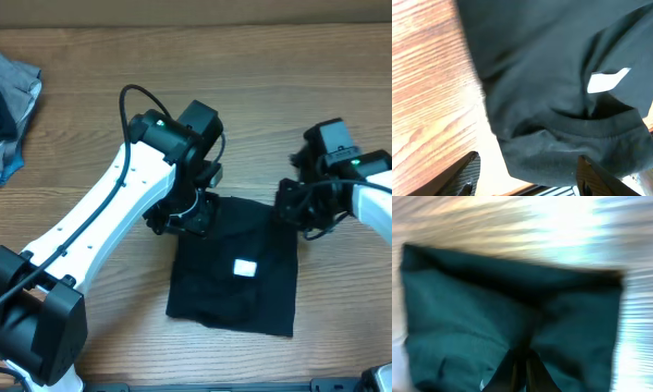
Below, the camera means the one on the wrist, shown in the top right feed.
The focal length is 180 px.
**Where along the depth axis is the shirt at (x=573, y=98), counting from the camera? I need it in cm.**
Depth: 22.0 centimetres.

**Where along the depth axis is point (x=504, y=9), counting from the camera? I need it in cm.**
Depth: 15.9 centimetres.

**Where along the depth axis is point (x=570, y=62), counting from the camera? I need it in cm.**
Depth: 19.6 centimetres.

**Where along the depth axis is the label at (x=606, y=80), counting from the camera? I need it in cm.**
Depth: 21.4 centimetres.

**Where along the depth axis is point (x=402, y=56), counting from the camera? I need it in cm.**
Depth: 17.1 centimetres.

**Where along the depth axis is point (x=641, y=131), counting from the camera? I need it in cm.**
Depth: 20.4 centimetres.

